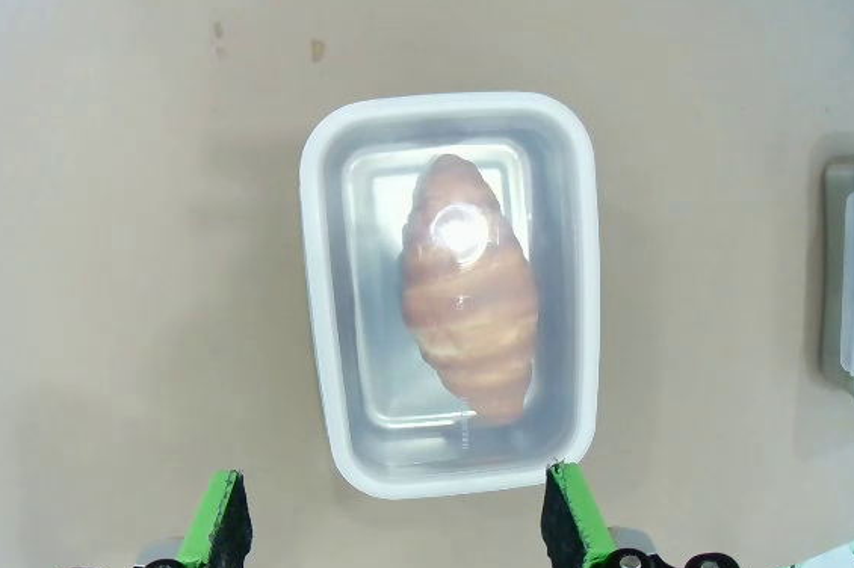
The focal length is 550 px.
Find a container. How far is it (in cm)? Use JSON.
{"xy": [405, 441], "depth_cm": 32.7}
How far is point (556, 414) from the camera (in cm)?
29.4
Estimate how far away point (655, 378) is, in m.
0.32
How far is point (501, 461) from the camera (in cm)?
31.0
